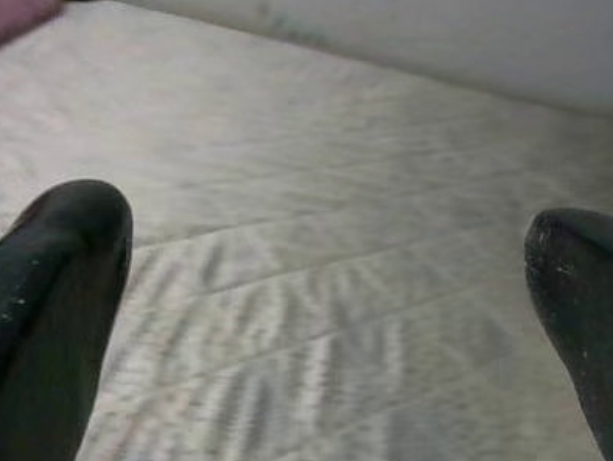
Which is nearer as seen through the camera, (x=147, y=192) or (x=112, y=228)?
(x=112, y=228)

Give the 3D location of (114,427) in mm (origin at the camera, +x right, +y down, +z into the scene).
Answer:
(-151, 153, 500)

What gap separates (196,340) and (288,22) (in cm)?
92.7

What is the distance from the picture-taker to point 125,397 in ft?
1.722

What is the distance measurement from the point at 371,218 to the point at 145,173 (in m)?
0.298

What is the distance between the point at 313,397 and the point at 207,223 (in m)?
0.266

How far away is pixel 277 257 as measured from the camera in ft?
2.351

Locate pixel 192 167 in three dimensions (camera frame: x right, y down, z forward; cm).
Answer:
(-15.5, -8.6, 84.1)

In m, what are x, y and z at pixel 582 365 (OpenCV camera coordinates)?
(0.039, 0.019, 0.090)

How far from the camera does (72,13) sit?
1.224m

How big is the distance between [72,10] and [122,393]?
0.978 m

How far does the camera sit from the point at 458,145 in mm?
1063

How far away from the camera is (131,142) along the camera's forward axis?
863 mm

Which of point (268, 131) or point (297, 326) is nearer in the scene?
point (297, 326)

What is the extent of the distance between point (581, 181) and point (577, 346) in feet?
3.415

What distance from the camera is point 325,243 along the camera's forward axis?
2.487ft

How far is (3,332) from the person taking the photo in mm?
62

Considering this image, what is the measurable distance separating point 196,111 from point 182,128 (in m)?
0.068

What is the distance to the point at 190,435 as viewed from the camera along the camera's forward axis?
50.9 cm

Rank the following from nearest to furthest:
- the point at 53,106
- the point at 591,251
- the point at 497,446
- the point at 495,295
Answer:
the point at 591,251
the point at 497,446
the point at 495,295
the point at 53,106

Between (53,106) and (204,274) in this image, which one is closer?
(204,274)

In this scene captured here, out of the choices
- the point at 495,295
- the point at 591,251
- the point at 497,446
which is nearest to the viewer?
the point at 591,251

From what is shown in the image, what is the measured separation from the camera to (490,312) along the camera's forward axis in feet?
2.355
